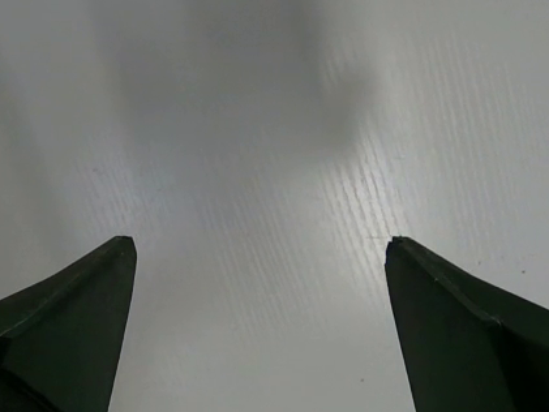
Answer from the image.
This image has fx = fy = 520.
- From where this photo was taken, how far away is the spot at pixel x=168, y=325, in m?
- Around 0.323m.
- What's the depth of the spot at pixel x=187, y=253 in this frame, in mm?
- Maybe 309mm.
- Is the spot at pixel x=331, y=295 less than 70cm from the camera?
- yes
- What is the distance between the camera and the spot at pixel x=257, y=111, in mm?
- Roughly 282mm from the viewpoint.
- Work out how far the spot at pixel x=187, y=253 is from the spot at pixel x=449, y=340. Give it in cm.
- 22.4cm
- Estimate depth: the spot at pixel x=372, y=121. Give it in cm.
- 28.2cm or so.
